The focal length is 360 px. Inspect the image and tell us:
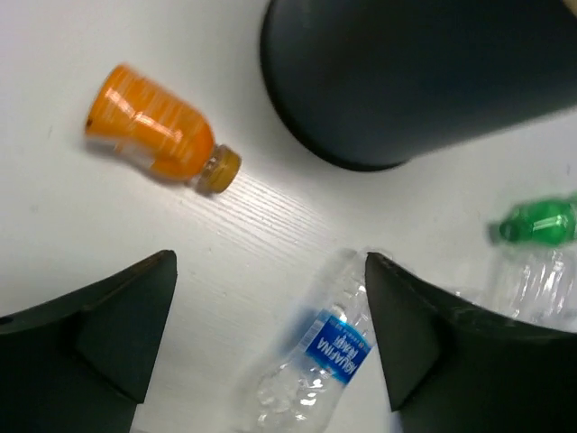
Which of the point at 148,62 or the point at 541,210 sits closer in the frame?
the point at 148,62

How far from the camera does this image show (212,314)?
0.323 metres

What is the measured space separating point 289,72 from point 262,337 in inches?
9.60

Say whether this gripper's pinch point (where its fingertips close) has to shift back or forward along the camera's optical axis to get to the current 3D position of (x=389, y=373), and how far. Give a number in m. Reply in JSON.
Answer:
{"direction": "back", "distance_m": 0.035}

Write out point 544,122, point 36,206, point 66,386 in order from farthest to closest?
point 544,122
point 36,206
point 66,386

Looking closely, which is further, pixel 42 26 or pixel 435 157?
pixel 435 157

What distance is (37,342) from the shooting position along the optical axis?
67 millimetres

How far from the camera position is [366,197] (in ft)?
1.260

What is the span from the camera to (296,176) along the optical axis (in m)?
0.357

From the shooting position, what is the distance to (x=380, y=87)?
0.777ft

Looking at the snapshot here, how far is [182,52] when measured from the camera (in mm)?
323

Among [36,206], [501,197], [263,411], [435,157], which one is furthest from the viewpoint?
[501,197]

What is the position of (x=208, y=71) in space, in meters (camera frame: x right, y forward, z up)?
(-0.069, 0.331, 0.139)

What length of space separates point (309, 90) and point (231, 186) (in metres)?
0.111

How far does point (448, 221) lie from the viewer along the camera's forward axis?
1.384 feet

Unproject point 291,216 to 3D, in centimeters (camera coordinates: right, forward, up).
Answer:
(1.0, 35.3, 0.4)

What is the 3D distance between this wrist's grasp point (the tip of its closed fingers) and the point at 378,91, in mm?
156

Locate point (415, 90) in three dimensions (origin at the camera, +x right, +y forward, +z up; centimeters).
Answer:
(8.4, 22.1, 8.1)

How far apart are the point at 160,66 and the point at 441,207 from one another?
0.339m

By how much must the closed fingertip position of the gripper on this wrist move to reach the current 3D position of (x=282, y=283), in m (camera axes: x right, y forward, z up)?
(0.006, 0.198, -0.046)

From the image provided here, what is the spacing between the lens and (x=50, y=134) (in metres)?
0.285

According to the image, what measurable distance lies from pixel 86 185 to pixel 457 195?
0.401 metres

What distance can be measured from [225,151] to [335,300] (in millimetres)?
188

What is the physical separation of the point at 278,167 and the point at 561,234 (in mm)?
348

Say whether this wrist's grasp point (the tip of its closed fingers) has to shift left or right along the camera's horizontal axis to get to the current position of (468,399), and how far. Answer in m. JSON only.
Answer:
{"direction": "right", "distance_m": 0.041}

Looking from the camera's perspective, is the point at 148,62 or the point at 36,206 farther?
the point at 148,62

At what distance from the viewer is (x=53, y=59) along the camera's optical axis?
11.33 inches
